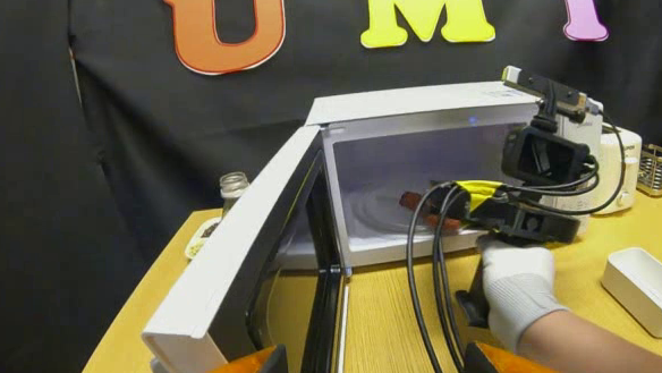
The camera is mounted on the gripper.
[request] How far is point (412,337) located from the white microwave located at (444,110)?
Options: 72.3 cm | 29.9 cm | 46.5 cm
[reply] 29.9 cm
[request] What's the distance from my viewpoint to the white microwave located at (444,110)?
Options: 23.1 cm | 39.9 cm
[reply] 39.9 cm
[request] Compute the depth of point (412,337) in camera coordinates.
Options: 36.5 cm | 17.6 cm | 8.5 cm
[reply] 36.5 cm
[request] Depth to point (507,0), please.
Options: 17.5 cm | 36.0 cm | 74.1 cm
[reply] 74.1 cm
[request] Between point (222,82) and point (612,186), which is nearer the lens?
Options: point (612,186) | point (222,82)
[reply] point (612,186)
